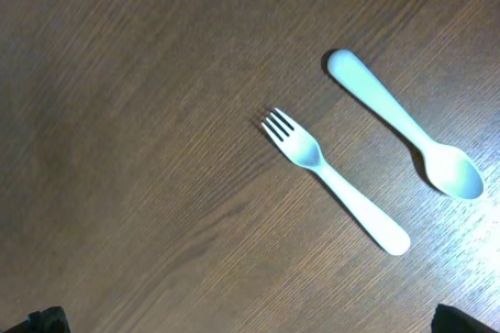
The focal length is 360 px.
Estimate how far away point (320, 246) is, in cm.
30.8
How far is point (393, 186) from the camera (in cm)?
29.5
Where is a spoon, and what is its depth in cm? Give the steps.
Pixel: (454, 175)
Edge pixels: (332, 53), (477, 197)
Apparent size = √((477 - 332)² + (197 - 53)²) = 204 px
True size ≈ 16.1 cm
Distance from the camera = focal length × true size / apparent size = 360 × 16.1 / 204 = 28.4 cm
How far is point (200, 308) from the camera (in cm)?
32.6
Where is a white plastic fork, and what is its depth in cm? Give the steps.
Pixel: (297, 144)
Edge pixels: (268, 115), (405, 252)
Apparent size = √((405 - 268)² + (252 - 115)²) = 194 px
True size ≈ 16.1 cm
Distance from the camera = focal length × true size / apparent size = 360 × 16.1 / 194 = 29.9 cm
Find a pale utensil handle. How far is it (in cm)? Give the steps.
Pixel: (382, 229)
Edge pixels: (321, 166), (405, 251)
Apparent size = √((405 - 321)² + (251 - 166)²) = 120 px
True size ≈ 10.0 cm
Distance from the camera = focal length × true size / apparent size = 360 × 10.0 / 120 = 30.0 cm
